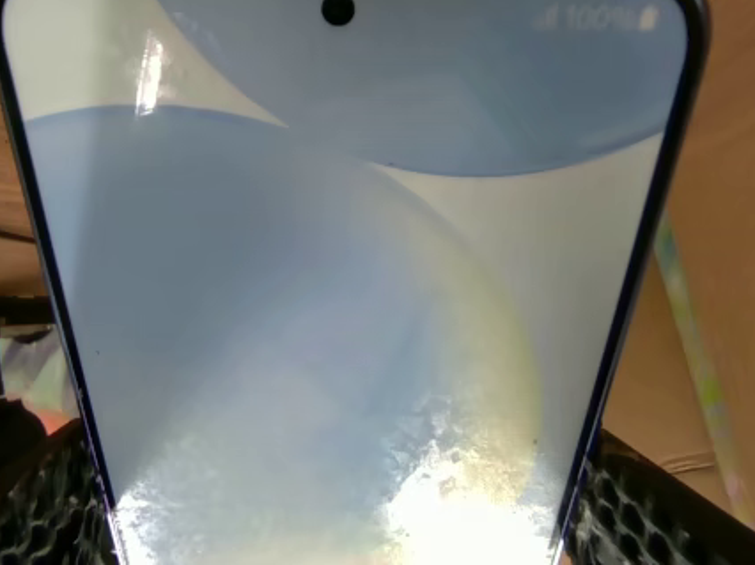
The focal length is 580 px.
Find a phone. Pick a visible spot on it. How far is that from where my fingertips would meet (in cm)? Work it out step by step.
Where the fingertips would meet: at (341, 451), depth ≈ 9.5 cm
Phone: at (348, 139), depth ≈ 6.6 cm
Ahead = object depth - fingertip depth = 6.6 - 9.5 = -2.9 cm
Right of the fingertips ≈ 0.1 cm
Down from the fingertips ≈ -4.6 cm
Total distance = sqrt(ahead^2 + right^2 + down^2) = sqrt((-2.9)^2 + 0.1^2 + (-4.6)^2) = 5.4 cm
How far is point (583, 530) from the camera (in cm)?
8.7
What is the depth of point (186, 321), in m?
0.08
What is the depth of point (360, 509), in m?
0.09
